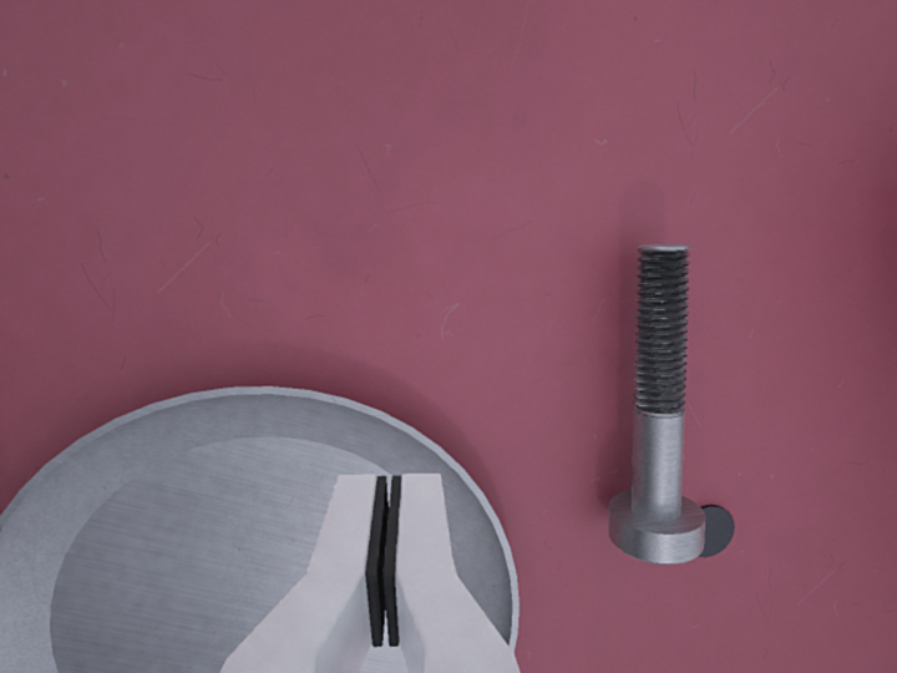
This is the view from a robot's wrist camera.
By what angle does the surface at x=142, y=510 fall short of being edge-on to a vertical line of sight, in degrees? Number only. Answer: 90
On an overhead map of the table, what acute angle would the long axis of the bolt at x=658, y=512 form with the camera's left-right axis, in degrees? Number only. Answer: 87
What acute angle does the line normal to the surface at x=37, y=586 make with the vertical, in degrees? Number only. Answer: 24
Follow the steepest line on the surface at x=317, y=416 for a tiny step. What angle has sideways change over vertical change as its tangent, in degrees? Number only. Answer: 62
